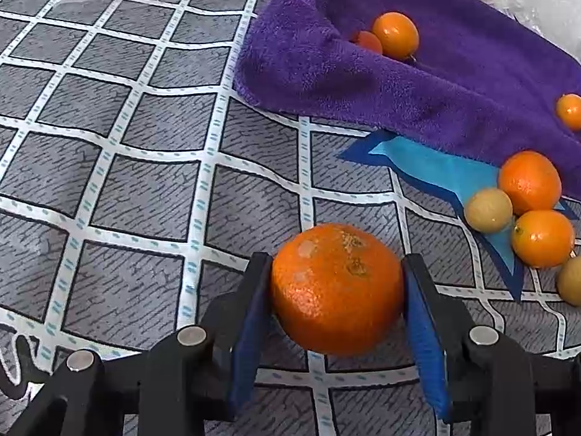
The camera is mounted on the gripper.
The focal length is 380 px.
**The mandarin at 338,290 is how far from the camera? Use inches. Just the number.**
3.8

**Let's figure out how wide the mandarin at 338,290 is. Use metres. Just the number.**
0.037

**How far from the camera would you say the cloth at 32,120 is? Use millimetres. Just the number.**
122

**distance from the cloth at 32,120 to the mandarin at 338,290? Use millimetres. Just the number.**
140

